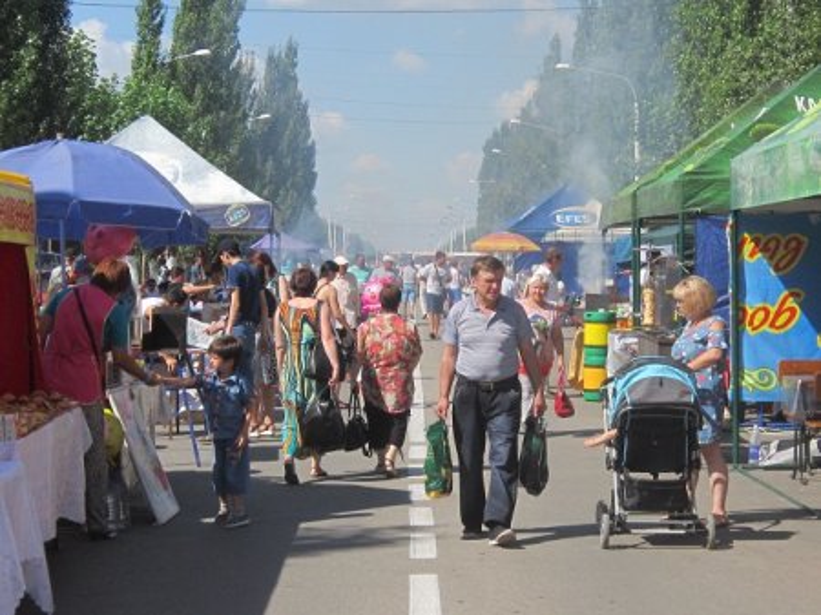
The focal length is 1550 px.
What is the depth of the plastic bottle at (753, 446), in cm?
1374.2
